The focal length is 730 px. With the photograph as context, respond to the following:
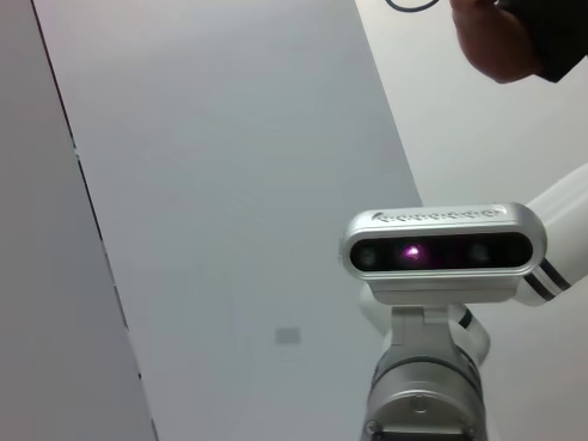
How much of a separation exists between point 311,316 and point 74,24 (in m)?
0.521

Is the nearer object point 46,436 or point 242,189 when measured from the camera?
point 46,436

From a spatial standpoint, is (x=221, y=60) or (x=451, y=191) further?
(x=451, y=191)

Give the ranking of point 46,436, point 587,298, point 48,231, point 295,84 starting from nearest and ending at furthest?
point 46,436 < point 48,231 < point 295,84 < point 587,298

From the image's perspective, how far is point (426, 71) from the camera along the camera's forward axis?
1.584 meters

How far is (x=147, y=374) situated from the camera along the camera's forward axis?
912 millimetres

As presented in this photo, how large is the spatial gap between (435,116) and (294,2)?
0.683 metres

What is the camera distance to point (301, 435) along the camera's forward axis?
865mm

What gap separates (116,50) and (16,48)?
0.430ft

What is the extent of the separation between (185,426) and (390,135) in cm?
43.7

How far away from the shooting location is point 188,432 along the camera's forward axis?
0.893 meters

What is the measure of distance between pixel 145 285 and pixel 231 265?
118 mm

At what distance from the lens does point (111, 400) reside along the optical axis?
830mm

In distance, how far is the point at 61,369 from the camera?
0.756m

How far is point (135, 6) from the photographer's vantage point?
992 mm

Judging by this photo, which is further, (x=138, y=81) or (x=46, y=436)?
(x=138, y=81)

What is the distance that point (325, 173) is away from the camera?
90.2 cm

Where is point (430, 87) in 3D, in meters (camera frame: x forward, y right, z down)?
(1.574, 0.288, -0.281)

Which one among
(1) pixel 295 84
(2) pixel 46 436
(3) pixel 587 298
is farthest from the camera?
(3) pixel 587 298

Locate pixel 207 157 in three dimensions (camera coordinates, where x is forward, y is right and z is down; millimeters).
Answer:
(938, -112, -82)

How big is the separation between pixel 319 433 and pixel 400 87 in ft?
3.026

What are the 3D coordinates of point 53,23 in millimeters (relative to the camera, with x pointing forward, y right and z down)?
(1013, -335, -275)

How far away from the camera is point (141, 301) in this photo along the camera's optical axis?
92.7 cm
